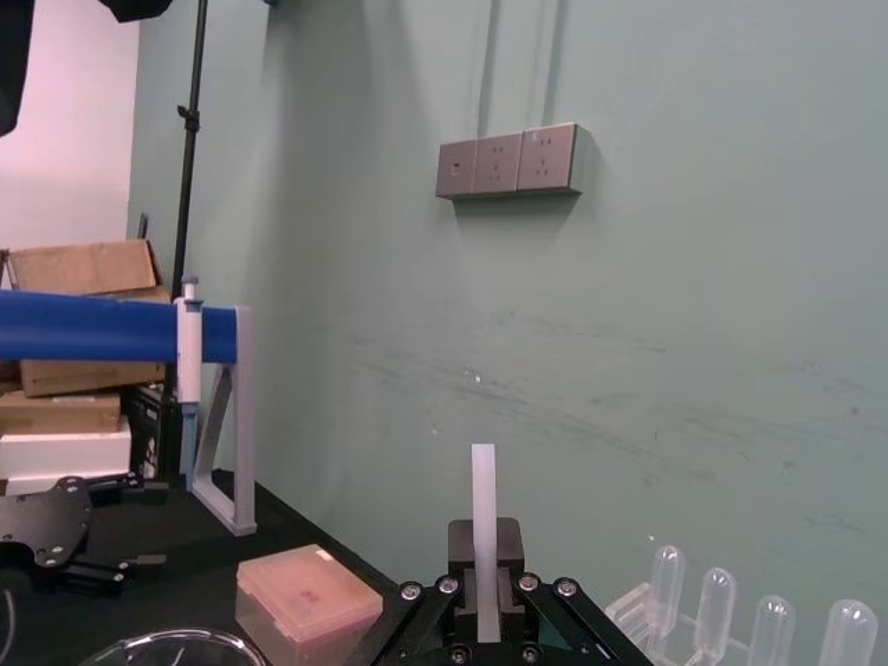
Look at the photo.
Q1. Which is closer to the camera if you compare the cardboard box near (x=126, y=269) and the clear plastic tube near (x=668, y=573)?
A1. clear plastic tube

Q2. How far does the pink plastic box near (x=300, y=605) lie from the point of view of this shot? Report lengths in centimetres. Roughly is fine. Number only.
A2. 46

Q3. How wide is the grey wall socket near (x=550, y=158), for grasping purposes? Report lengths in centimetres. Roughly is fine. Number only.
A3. 10

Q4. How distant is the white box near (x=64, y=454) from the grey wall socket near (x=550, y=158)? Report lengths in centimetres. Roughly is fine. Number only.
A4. 156

